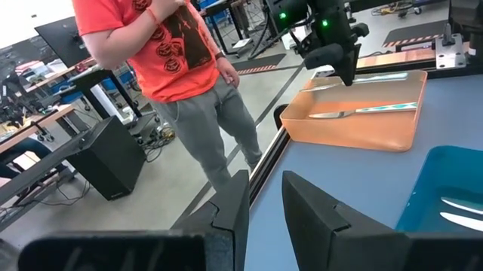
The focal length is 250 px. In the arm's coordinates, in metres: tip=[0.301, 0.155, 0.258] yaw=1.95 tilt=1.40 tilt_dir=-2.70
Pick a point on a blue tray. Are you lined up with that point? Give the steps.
Blue tray: at (443, 209)
Spot straight below the gripper: below the picture
Offset right in the picture ≈ 0.173 m
Offset up in the picture ≈ 0.142 m
Picture right, in the arm's axes = (cos(yaw), sin(yaw)) = (cos(1.95), sin(1.95)) = (-0.370, 0.929)
Picture up, in the arm's axes = (-sin(yaw), cos(yaw)) = (-0.929, -0.370)
Move = offset right × picture right + offset up × picture up = 0.173 × (-0.370, 0.929) + 0.142 × (-0.929, -0.370) = (-0.196, 0.108) m
New position = tip + move = (0.301, 0.155) + (-0.196, 0.108) = (0.105, 0.263) m
Length of the move = √((-0.196)² + 0.108²) = 0.224 m
Lined up (within 0.02 m)? 0.224 ≥ 0.02, so no
